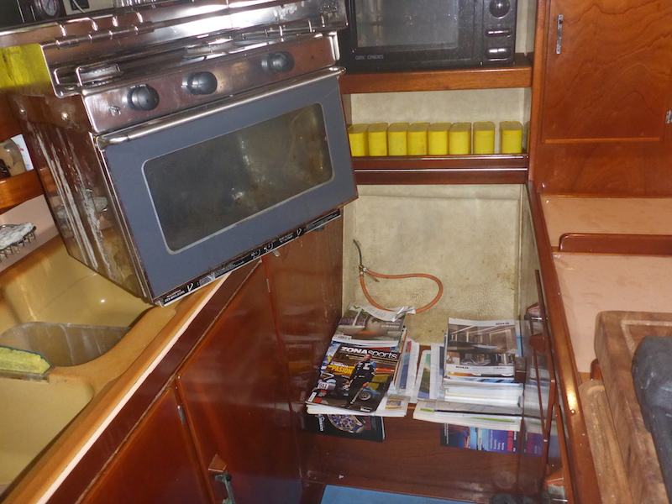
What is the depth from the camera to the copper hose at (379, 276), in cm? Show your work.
Edge pixels: (353, 243), (443, 286)
Physical size parallel to the image plane ≈ 35.4 cm
Apparent size = sqrt((443 - 353)^2 + (286 - 243)^2) = 100 px
Focal length ≈ 540 px
Depth = focal length * physical size / apparent size = 540 * 35.4 / 100 = 191.2 cm
